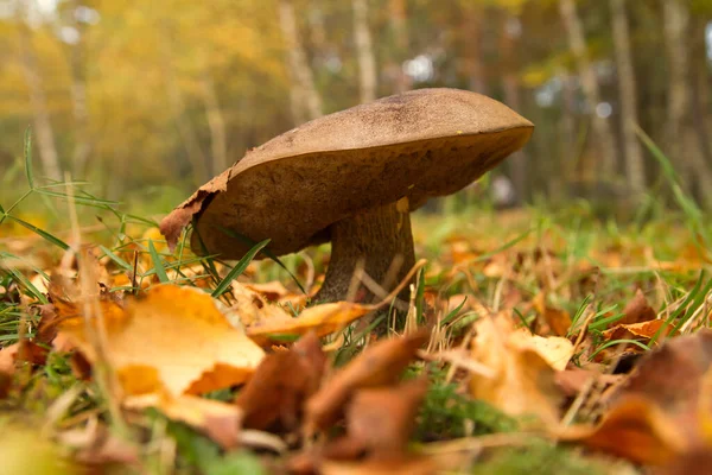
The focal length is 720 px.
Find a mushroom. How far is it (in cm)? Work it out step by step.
Pixel: (353, 182)
Opposite edges: (171, 246), (527, 121)
Span in the image = √((527 - 171)² + (246 - 121)²) = 377 px
Real span ≈ 11.8 cm
Depth = focal length × real span / span in the image = 720 × 11.8 / 377 = 22.5 cm
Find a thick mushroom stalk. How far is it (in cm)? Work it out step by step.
Pixel: (369, 251)
Opposite edges: (320, 301), (408, 208)
Span in the image = √((408 - 320)² + (301 - 208)²) = 128 px
Real span ≈ 4.7 cm
Depth = focal length × real span / span in the image = 720 × 4.7 / 128 = 26.4 cm
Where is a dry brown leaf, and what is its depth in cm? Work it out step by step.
Pixel: (172, 344)
Opposite edges: (61, 330), (262, 354)
Span in the image = √((262 - 61)² + (354 - 330)²) = 202 px
Real span ≈ 4.5 cm
Depth = focal length × real span / span in the image = 720 × 4.5 / 202 = 16.0 cm
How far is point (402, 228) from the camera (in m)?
0.266
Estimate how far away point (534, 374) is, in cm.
16.0
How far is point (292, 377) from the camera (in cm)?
15.3
